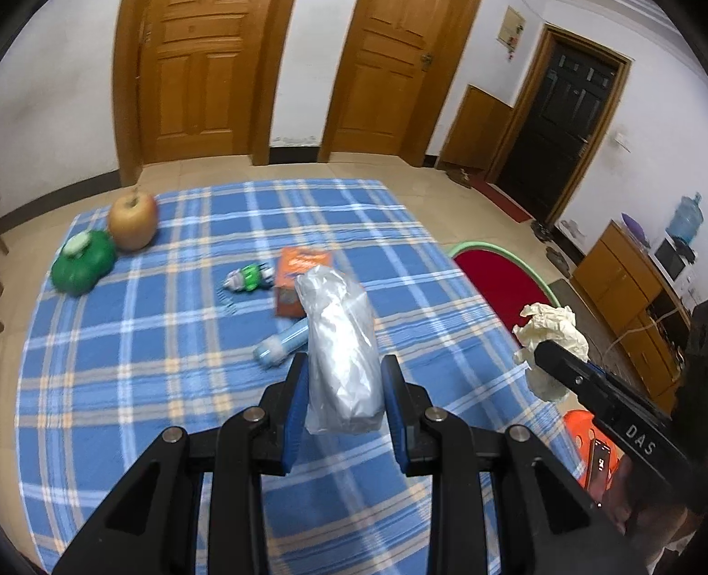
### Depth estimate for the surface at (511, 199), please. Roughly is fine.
2466 millimetres

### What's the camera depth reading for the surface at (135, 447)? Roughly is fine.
129 millimetres

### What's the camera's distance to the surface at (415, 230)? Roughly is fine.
403 millimetres

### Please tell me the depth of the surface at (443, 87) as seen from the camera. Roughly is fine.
1703 millimetres

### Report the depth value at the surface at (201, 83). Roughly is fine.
1189 millimetres

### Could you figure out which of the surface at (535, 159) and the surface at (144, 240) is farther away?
The surface at (535, 159)

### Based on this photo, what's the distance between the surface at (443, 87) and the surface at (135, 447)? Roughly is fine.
2469 millimetres

